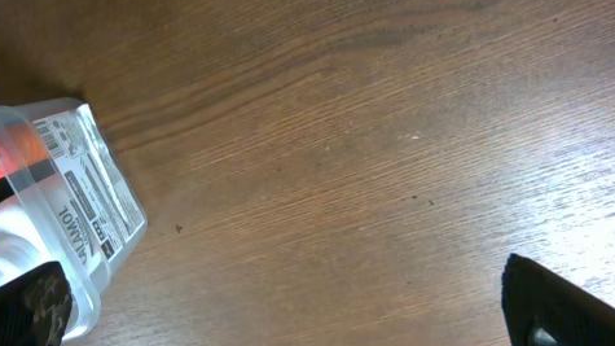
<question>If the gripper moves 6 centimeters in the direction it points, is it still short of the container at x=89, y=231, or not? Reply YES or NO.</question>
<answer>YES</answer>
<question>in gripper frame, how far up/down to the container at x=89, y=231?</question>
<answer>7.7 centimeters down</answer>
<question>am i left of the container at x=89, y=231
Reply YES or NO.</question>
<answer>NO</answer>
